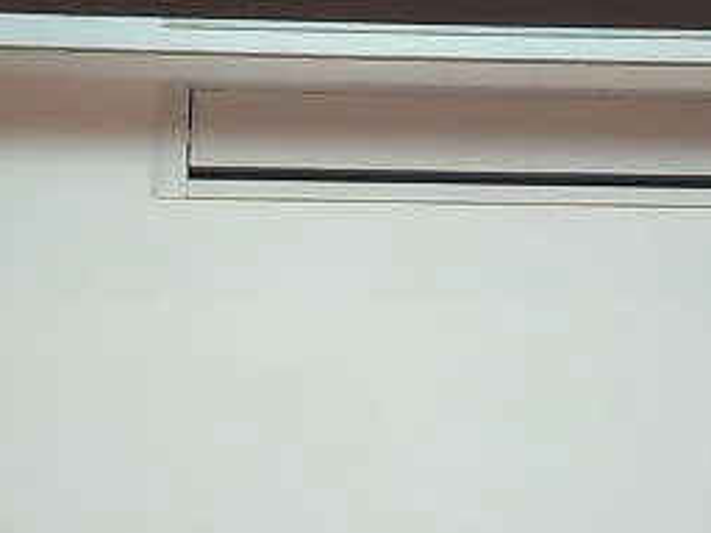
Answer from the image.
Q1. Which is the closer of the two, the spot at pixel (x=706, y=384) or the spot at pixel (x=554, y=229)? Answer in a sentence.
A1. Measured from the camera, the closer of the spot at pixel (x=706, y=384) and the spot at pixel (x=554, y=229) is the spot at pixel (x=706, y=384).

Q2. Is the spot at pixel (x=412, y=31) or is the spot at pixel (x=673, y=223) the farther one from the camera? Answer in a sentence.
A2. For the spot at pixel (x=412, y=31) versus the spot at pixel (x=673, y=223), the deeper object is the spot at pixel (x=412, y=31).

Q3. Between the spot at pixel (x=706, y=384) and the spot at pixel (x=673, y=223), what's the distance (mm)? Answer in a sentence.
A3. As the crow flies, the spot at pixel (x=706, y=384) to the spot at pixel (x=673, y=223) is 108 millimetres.

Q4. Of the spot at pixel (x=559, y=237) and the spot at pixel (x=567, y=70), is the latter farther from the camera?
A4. Yes

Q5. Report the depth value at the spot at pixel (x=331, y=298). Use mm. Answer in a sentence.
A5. The spot at pixel (x=331, y=298) appears at a camera distance of 435 millimetres.

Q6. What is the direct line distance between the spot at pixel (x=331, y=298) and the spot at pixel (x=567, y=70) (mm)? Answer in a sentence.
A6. Going straight from the spot at pixel (x=331, y=298) to the spot at pixel (x=567, y=70) covers 248 millimetres.

